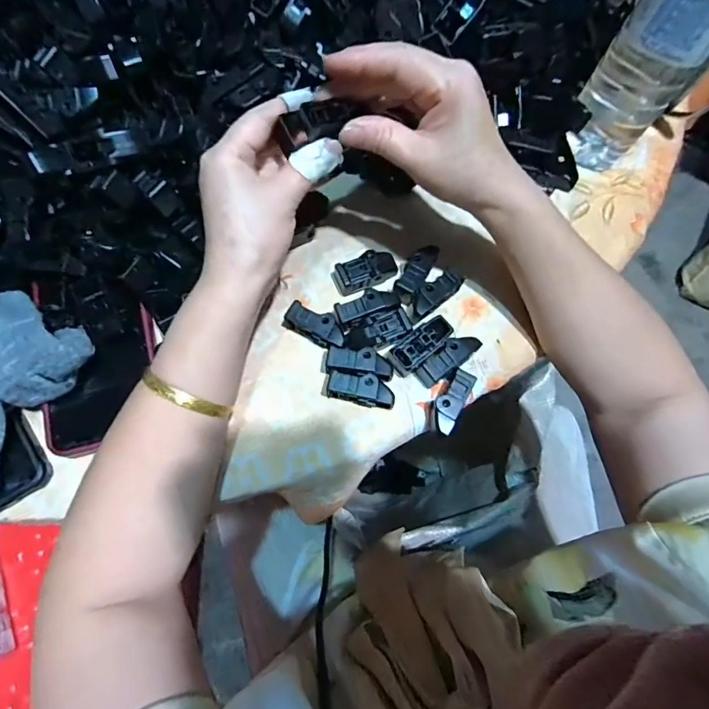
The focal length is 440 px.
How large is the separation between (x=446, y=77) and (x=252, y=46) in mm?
202

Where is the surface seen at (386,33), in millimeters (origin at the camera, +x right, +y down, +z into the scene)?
(26, -259, 364)

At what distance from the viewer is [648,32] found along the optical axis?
0.309 m

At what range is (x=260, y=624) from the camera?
0.496 m

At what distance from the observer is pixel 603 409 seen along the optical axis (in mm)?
337

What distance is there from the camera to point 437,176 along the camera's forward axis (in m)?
0.269

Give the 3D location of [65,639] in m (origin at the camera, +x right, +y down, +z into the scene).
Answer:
(-0.147, 0.145, 0.224)

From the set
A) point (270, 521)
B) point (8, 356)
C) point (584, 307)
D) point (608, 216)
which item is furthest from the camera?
point (270, 521)

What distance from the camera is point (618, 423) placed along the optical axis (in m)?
0.329

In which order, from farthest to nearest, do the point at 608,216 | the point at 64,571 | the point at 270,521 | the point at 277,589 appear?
the point at 270,521, the point at 277,589, the point at 608,216, the point at 64,571

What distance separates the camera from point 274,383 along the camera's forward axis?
1.079 ft

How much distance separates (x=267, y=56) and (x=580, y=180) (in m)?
0.290

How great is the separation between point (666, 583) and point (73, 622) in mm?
315

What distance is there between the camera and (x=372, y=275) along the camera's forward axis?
0.346 m

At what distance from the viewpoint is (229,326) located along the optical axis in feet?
0.859

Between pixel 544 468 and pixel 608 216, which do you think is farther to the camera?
pixel 544 468

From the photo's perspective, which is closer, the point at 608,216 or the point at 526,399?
the point at 608,216

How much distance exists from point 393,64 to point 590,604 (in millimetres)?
340

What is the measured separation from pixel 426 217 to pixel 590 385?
19.2 centimetres

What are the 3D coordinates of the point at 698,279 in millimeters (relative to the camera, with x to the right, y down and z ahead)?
(972, -213, 1254)

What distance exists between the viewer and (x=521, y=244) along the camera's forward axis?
11.39 inches

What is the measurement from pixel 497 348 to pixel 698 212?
1524mm

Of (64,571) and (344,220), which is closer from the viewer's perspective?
(64,571)
